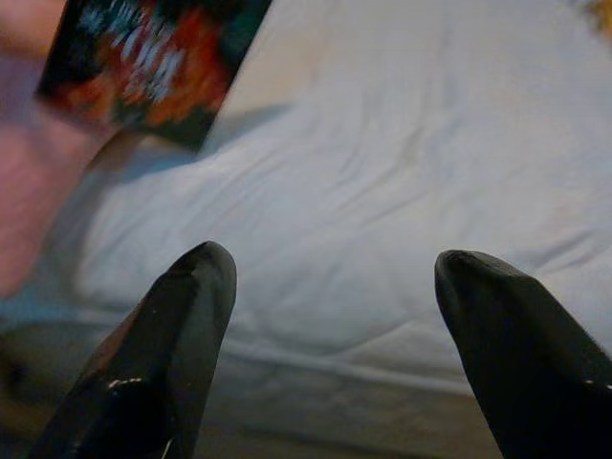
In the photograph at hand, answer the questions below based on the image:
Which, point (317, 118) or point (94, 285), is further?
point (317, 118)

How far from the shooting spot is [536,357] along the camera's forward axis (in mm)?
64

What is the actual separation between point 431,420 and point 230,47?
38.7 centimetres

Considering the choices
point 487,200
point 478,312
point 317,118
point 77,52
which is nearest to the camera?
point 478,312

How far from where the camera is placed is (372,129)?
1.430 feet

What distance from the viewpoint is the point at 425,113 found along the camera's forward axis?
1.500ft

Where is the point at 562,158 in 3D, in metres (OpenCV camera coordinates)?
(0.264, -0.074, 0.397)

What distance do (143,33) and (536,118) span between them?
0.422 metres

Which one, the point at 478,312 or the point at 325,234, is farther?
the point at 325,234

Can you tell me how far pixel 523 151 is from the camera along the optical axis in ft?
1.330

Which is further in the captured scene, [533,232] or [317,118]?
[317,118]

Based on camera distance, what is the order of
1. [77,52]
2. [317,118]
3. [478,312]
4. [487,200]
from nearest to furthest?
[478,312], [77,52], [487,200], [317,118]

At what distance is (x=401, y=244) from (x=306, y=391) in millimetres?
170

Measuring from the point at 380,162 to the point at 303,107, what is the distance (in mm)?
131

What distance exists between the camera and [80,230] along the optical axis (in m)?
0.351

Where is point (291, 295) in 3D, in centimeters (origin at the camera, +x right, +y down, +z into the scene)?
(-1.3, 5.6, 33.2)

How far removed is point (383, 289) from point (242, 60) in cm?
24.0

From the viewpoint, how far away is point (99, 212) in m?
0.358

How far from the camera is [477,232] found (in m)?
0.339

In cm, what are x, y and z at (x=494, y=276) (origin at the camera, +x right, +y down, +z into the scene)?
(3.9, 1.0, 7.9)

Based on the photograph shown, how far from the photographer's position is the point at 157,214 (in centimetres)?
35.9

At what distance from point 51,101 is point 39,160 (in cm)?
4.8

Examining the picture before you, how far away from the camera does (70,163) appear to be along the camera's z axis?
32.5 cm
